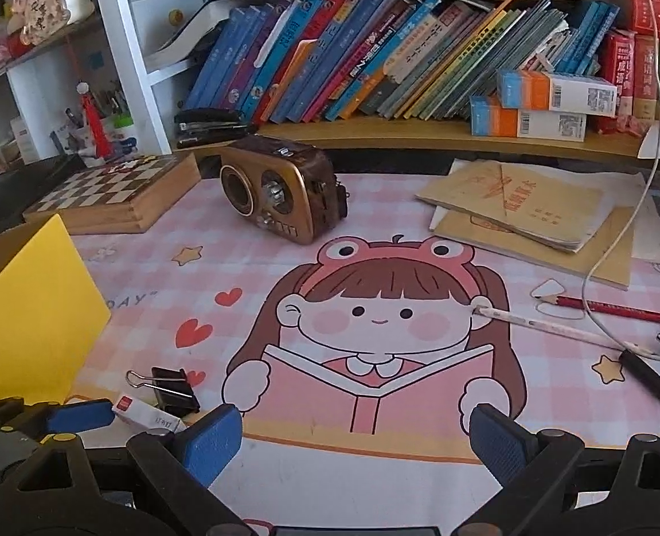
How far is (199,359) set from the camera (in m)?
0.315

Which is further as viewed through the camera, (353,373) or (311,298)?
(311,298)

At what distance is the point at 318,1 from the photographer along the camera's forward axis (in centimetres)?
49.3

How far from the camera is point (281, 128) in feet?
1.987

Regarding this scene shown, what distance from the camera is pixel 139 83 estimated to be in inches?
21.21

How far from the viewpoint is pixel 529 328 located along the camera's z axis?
0.936 ft

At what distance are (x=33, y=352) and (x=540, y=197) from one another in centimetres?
49.1

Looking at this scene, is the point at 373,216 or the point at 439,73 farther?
the point at 439,73

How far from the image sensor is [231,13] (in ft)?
1.758

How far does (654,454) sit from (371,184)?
0.457 m

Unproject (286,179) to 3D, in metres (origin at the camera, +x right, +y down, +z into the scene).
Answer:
(-0.038, -0.079, 0.373)

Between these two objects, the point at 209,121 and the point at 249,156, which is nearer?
the point at 249,156

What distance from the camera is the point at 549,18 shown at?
1.360 feet

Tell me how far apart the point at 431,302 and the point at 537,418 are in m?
0.126

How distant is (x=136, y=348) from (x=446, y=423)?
25.7 centimetres

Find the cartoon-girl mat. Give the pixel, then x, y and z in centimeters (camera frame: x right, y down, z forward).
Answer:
[370, 329], at (2.9, 4.5, 31.2)

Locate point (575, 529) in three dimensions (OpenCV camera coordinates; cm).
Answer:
(3.7, 3.9, 4.8)

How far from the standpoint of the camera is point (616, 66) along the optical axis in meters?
0.407
